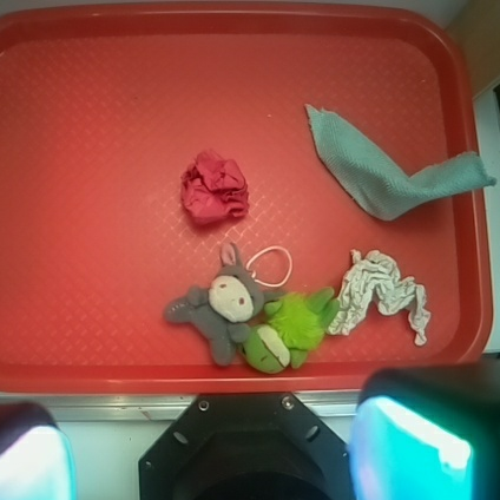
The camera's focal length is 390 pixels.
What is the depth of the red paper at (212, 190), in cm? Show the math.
True size ≈ 4.8 cm
Edges: (204, 151), (220, 221)
Apparent size = √((220 - 204)² + (221 - 151)²) = 72 px
Distance = focal length × true size / apparent size = 390 × 4.8 / 72 = 26.0 cm
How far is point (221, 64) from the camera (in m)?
0.306
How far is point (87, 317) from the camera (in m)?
0.289
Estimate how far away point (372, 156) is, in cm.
28.6
